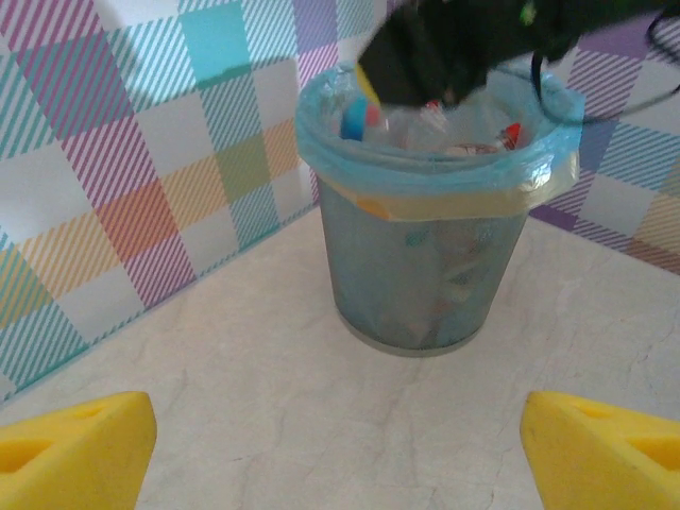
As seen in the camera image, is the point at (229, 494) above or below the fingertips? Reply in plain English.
In the camera image, the point at (229, 494) is below the fingertips.
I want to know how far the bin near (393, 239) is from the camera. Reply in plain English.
It's 39.1 cm away.
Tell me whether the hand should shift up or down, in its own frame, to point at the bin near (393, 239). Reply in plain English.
Shift down.
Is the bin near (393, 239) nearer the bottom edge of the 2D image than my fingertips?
No.
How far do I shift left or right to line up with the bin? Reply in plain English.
It comes to 5.6 cm to the right.
